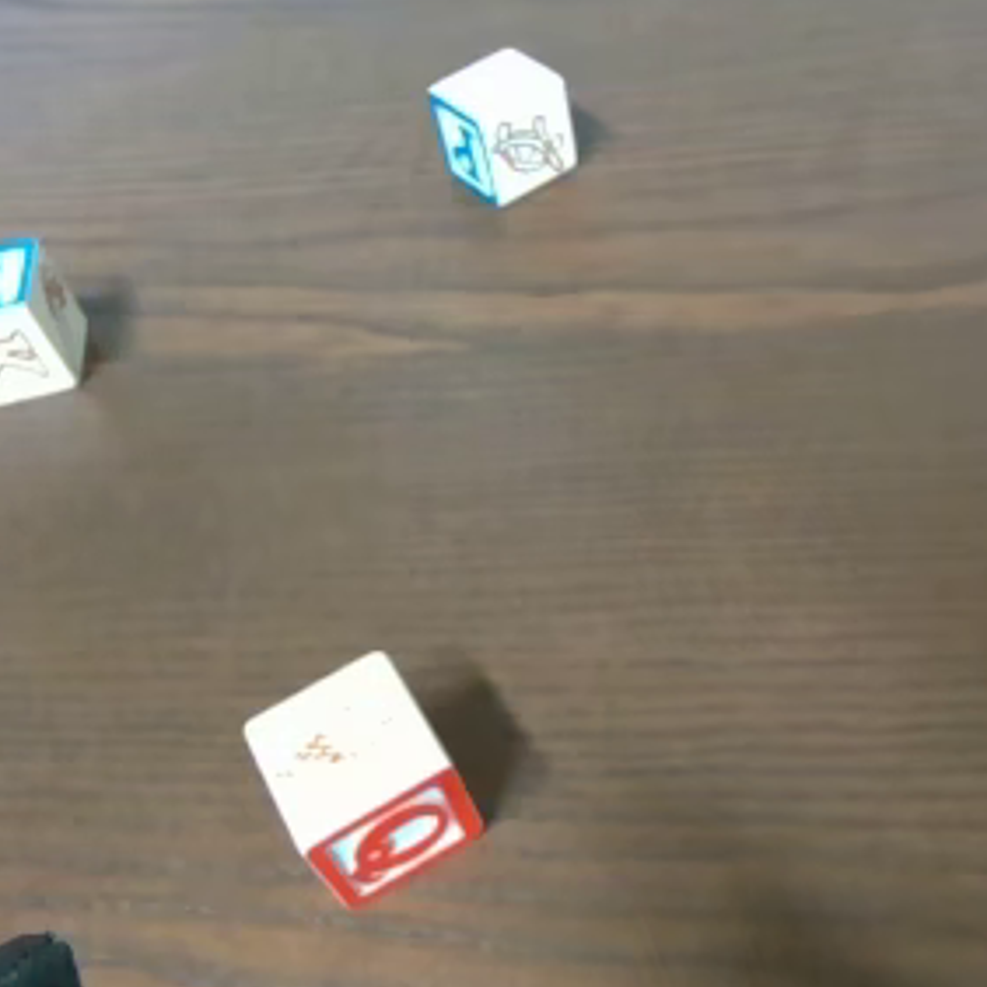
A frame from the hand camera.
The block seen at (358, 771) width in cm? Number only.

3.0

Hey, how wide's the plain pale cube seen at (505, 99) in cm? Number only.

4.0

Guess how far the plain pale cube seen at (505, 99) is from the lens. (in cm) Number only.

32.2

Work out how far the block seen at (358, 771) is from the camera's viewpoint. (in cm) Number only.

20.0

